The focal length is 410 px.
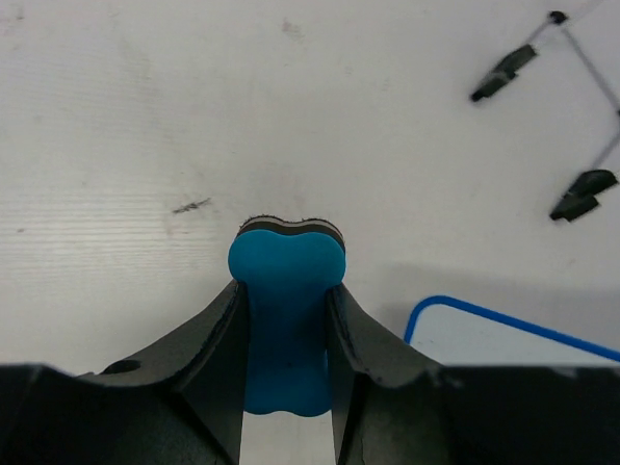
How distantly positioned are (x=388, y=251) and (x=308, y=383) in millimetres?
219

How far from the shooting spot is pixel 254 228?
13.4 centimetres

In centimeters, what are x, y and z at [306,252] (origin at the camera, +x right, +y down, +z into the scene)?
(-0.1, 0.6, 13.2)

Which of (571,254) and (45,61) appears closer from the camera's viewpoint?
(45,61)

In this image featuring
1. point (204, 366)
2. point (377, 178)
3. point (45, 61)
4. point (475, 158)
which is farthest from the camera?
point (475, 158)

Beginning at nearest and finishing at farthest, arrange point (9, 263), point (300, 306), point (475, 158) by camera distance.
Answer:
point (300, 306) < point (9, 263) < point (475, 158)

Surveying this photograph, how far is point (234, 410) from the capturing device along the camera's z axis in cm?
10.0

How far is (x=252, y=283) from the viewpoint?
13.4 centimetres

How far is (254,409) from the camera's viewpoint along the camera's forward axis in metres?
0.14

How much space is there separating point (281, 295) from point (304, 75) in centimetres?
25.5

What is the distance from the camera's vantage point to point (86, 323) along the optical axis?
0.27 m

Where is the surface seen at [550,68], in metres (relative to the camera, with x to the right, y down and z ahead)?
(0.257, -0.175, 0.438)

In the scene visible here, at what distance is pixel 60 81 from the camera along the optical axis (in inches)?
10.96

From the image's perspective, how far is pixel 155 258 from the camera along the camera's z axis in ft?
0.94

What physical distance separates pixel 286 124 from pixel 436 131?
144mm

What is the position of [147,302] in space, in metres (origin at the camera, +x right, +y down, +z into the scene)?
(-0.113, 0.048, 0.280)

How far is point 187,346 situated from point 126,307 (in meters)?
0.22

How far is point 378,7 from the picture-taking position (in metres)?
0.37

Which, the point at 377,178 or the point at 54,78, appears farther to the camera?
the point at 377,178

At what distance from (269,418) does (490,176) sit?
0.965ft

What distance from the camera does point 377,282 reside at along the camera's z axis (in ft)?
1.11

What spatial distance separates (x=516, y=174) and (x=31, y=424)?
17.39 inches

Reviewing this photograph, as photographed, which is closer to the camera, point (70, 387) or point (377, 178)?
point (70, 387)
